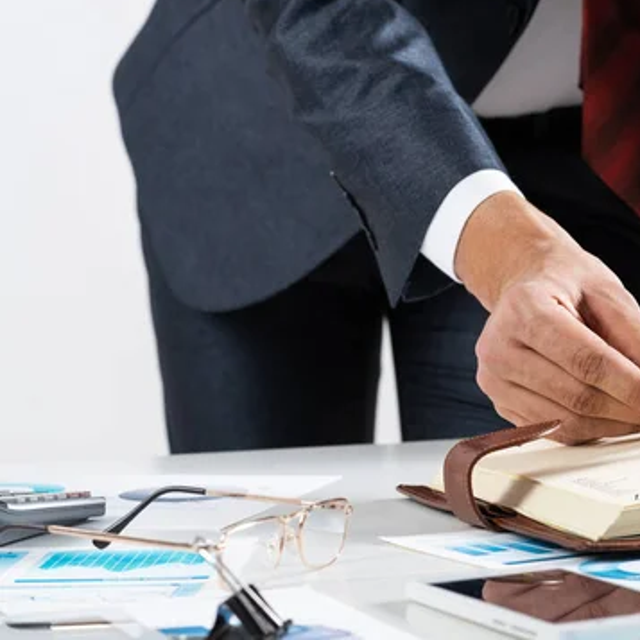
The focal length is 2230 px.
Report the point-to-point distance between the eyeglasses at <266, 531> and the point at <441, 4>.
approximately 0.68 m

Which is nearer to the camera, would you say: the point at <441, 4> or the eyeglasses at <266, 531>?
the eyeglasses at <266, 531>

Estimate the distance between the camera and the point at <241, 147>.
approximately 2.05 m

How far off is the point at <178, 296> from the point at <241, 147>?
approximately 0.15 m

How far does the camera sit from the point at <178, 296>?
approximately 2.07 m

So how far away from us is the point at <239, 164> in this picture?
approximately 2.06 m

